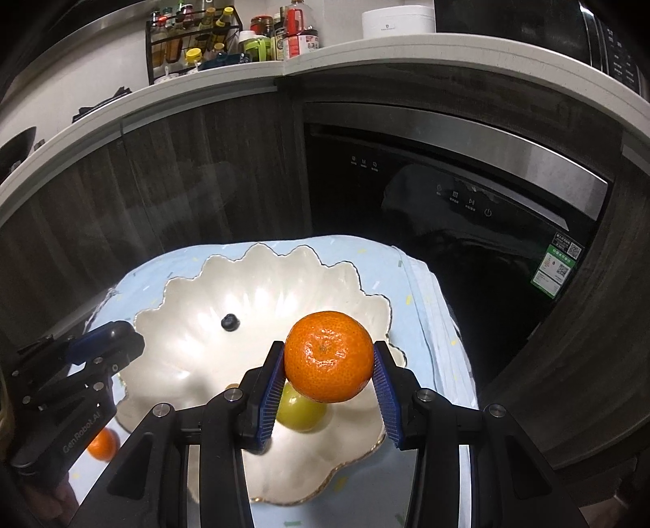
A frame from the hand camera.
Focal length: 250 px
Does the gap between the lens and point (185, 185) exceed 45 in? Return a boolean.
false
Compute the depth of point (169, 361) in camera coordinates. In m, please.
Estimated at 0.238 m.
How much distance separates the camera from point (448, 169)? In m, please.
0.302 m.
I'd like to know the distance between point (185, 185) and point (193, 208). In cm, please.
6.3 cm
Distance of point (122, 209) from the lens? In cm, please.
Somewhere near 38.3 cm.
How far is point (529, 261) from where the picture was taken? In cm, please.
I'd estimate 25.3 cm.
